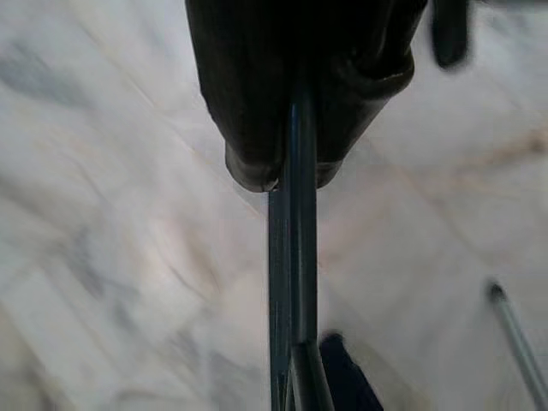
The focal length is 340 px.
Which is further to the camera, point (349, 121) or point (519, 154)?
point (519, 154)

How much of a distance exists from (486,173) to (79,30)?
2.576ft

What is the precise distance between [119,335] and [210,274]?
9.05 inches

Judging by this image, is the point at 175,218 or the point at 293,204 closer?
the point at 293,204

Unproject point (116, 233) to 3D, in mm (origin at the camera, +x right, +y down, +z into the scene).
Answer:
(-307, 45, 656)

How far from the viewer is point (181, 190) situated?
64.4 centimetres

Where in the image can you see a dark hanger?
(291, 283)

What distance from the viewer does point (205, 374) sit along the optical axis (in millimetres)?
703

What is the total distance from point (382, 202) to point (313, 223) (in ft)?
2.02

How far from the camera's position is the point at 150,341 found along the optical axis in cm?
69.1

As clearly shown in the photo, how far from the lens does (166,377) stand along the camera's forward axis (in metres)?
0.70

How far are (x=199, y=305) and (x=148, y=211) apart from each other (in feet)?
0.69

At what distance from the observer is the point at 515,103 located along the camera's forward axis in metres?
0.63

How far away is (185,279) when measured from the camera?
67.1 centimetres

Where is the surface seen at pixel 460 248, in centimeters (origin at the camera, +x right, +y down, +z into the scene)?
(36.1, 7.7, 67.2)

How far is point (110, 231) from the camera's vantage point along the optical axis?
0.66 metres

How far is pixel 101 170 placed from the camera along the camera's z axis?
0.64m

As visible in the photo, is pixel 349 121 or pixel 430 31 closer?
pixel 349 121
